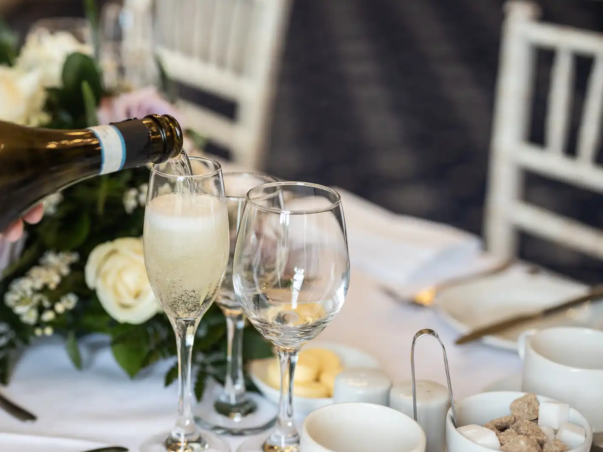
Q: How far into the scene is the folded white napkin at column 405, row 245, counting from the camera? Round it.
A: 1.3 metres.
